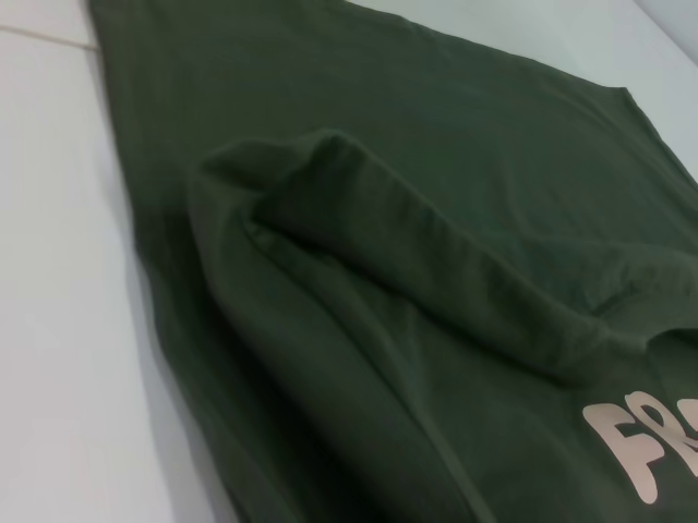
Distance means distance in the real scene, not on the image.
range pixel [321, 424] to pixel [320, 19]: 30.2 centimeters.
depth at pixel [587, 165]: 49.8 centimeters.
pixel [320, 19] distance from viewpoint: 43.1 centimeters.
